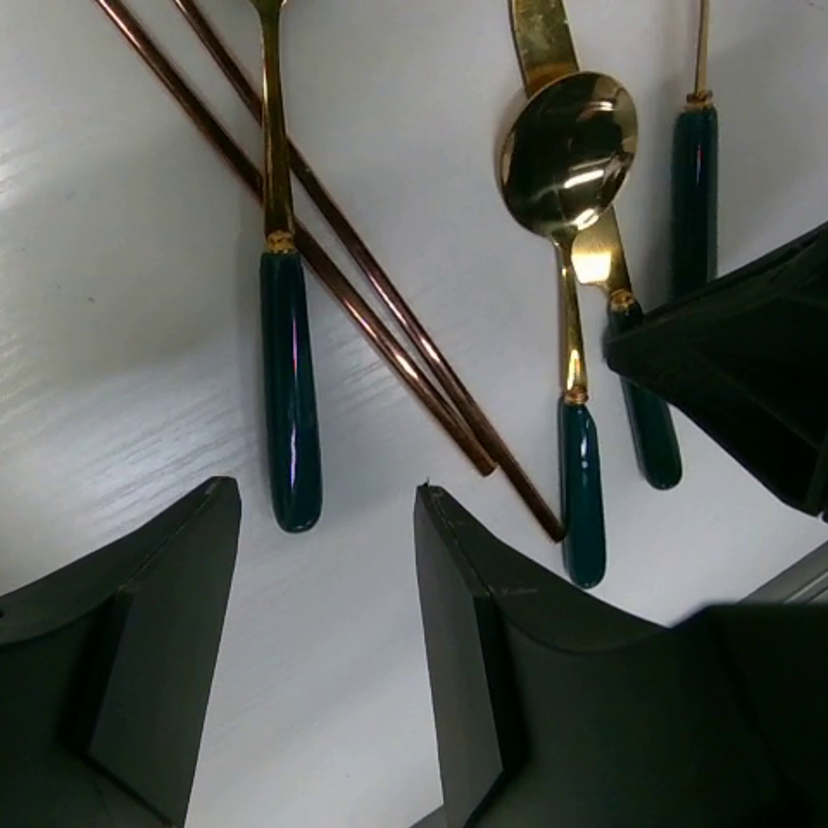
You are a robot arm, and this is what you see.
Which way, and how far, should the hand shift sideways to be centered on the chopstick at (470, 426), in millimeters?
Right by 46 mm.

Report the depth value at the chopstick at (470, 426). I need it in millimeters.
224 mm.

does the gripper's pointing line pass within 50 mm of the spoon at (568, 150)
Yes or no?
No.

left/right distance from the fingertips to the teal handle at (288, 363)
I need it in millimeters.
Left by 10 mm.

Along the gripper's pointing direction, would the spoon at (568, 150) lie beyond a 170 mm advance? Yes or no?
No.

